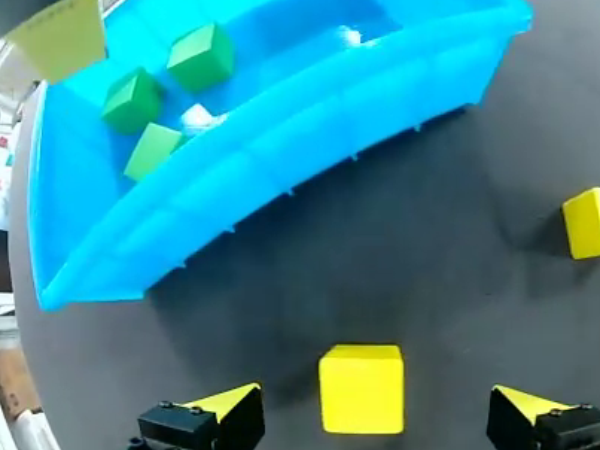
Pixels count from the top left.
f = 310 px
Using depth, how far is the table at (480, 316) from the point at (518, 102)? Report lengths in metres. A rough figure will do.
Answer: roughly 0.12 metres
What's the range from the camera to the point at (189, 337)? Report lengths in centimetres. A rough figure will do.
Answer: roughly 16 centimetres
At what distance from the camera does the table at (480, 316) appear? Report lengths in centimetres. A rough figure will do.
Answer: roughly 12 centimetres
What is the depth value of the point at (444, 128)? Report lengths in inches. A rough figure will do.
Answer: roughly 6 inches
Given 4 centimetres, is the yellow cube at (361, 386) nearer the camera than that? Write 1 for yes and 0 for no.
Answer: 0
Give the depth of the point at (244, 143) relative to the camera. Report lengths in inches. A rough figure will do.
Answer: roughly 4 inches
